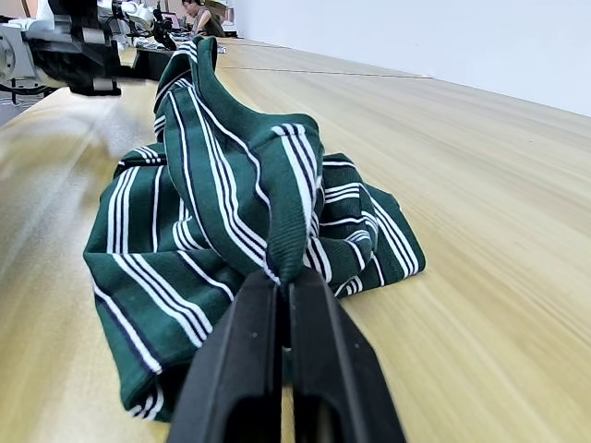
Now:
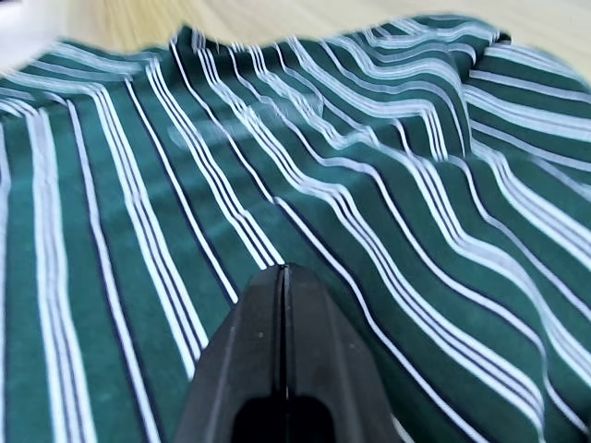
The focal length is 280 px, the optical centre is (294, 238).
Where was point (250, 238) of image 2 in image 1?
moved
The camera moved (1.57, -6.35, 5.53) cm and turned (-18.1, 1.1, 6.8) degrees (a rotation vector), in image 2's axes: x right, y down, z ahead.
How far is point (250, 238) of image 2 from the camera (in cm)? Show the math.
In image 1: it moved, so can't triangulate
Estimated depth ≈ 11.7 cm
